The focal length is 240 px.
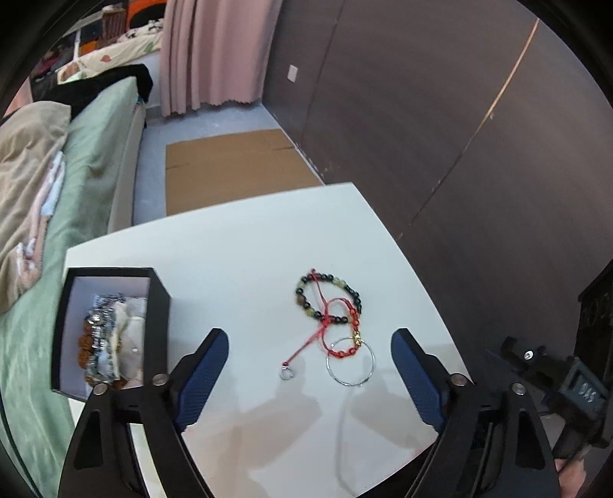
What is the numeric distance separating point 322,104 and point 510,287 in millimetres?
986

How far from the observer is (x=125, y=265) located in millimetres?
209

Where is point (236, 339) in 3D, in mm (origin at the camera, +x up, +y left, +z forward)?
(-68, 67, 206)

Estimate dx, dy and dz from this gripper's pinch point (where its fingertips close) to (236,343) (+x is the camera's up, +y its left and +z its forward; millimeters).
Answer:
(-37, 67, 73)

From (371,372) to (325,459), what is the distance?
0.328 ft

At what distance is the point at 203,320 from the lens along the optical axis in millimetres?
207

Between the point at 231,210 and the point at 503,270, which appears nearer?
the point at 231,210

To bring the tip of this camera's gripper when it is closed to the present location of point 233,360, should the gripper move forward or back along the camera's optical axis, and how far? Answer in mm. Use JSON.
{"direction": "forward", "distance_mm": 65}

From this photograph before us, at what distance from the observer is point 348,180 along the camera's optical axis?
0.882m

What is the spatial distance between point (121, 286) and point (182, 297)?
0.065 metres

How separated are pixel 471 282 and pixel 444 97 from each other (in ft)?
1.638

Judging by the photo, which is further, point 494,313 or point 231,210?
point 494,313

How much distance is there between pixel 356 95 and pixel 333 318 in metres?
0.821

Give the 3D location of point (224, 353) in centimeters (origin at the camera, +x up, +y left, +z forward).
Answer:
(-4.1, 4.0, 10.1)

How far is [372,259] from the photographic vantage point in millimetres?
286

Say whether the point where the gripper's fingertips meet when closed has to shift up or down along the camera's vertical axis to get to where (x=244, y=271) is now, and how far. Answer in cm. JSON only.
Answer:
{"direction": "up", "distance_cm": 2.9}

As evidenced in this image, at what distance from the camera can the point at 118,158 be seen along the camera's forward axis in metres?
0.492

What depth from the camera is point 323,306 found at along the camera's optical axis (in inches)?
9.56

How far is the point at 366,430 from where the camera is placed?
0.596 ft

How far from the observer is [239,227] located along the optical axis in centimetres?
27.0

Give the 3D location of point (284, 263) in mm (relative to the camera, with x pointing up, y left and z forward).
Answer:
(3, 26, 259)

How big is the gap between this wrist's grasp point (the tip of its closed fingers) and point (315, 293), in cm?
11.9

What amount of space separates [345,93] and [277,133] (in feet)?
1.963

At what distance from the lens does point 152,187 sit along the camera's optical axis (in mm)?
828

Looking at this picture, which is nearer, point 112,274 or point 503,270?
point 112,274

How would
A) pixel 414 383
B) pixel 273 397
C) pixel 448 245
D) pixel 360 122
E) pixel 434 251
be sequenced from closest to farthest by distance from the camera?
pixel 414 383
pixel 273 397
pixel 448 245
pixel 434 251
pixel 360 122

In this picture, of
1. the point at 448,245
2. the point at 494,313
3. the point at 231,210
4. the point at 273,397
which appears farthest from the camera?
the point at 448,245
